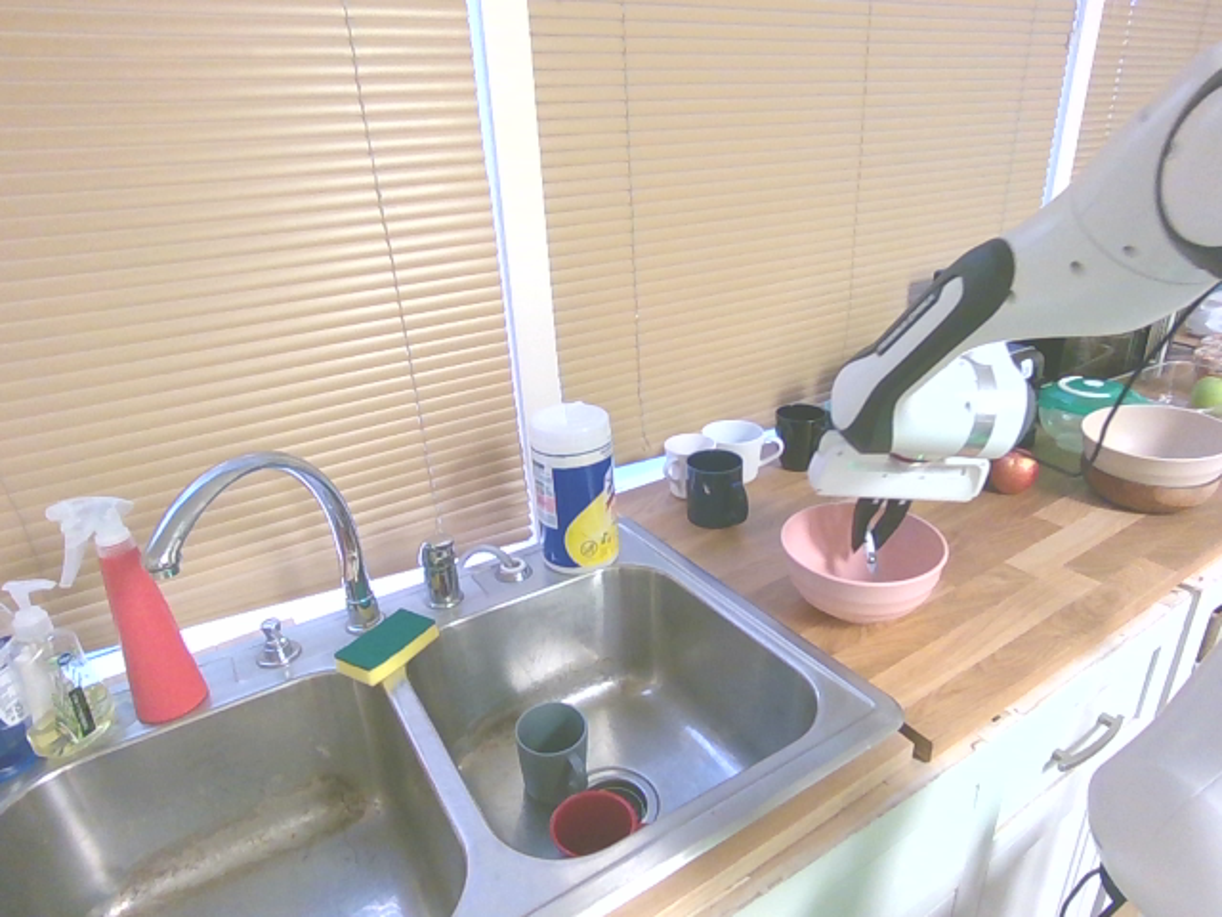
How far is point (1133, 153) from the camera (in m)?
0.446
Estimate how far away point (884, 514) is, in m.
0.918
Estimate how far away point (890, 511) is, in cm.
90.4
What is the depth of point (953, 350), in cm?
58.6
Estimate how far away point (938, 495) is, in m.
0.881
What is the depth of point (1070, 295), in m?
0.505
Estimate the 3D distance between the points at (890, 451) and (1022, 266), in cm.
22.5
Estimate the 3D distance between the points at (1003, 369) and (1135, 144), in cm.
27.0
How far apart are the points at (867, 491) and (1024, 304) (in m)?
0.378
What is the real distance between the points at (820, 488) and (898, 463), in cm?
9.0
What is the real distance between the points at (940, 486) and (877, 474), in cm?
7.9
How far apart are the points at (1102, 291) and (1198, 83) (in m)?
0.125
